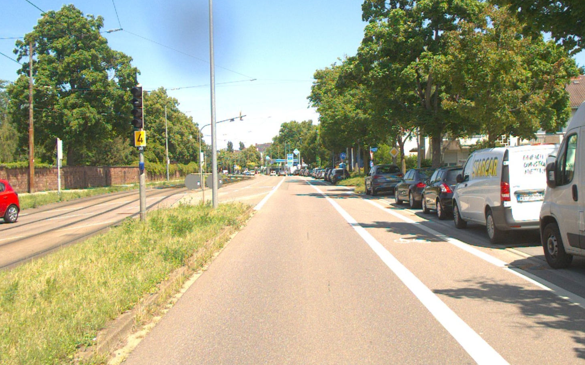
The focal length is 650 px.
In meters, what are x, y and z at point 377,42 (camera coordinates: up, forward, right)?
(6.30, 30.39, 4.01)

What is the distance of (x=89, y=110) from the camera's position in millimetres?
56622

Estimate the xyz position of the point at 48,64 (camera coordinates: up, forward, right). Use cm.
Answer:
(980, 5708, -2121)

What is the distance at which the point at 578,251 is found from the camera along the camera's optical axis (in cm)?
921

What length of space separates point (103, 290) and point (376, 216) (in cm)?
1380

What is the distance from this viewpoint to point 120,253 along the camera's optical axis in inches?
386

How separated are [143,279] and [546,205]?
6.28 metres

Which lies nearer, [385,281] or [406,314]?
[406,314]

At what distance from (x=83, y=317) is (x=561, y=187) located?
23.1 ft

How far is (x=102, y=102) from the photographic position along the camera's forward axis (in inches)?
2289

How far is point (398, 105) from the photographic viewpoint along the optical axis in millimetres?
35637

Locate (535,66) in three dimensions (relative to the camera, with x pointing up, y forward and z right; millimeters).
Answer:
(5258, 30301, 11511)

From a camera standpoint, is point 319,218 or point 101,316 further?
point 319,218

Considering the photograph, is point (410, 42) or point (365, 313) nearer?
point (365, 313)

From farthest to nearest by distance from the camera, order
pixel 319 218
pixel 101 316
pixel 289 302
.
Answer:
1. pixel 319 218
2. pixel 289 302
3. pixel 101 316

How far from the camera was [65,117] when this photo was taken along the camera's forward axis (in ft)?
186

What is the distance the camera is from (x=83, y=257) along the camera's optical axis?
10.1 m

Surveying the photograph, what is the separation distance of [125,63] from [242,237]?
54273mm

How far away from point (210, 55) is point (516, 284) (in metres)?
14.2

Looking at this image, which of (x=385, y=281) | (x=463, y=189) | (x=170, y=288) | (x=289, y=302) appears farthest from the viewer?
(x=463, y=189)

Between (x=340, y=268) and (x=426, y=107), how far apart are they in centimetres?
2496

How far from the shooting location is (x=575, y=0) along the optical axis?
13.0m

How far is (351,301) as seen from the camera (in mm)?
7394
